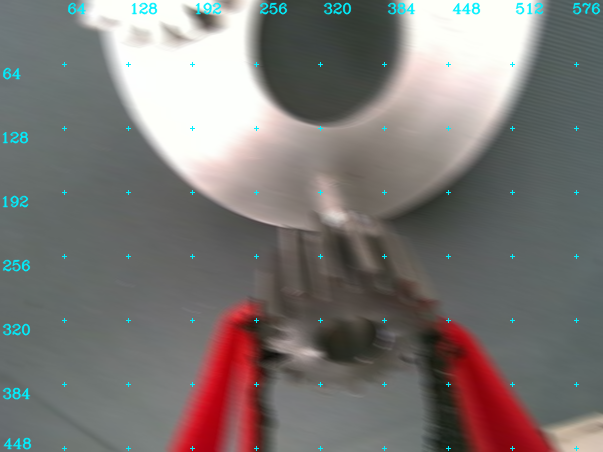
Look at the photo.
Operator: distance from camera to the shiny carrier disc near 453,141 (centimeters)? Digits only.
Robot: 13.3
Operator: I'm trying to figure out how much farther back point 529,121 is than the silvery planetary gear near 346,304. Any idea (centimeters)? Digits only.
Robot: 6.4
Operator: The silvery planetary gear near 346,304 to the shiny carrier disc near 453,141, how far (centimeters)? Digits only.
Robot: 8.7
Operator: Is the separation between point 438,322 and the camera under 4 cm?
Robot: Nope
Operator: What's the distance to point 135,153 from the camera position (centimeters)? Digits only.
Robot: 13.5
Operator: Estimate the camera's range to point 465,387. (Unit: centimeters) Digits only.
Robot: 7.3
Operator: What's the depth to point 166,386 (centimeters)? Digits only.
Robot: 20.4
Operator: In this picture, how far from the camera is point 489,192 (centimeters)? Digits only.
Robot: 15.5
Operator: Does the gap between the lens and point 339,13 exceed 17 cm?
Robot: Nope
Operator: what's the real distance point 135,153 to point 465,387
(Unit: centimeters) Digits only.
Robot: 12.9
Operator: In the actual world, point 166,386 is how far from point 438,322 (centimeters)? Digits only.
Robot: 17.7
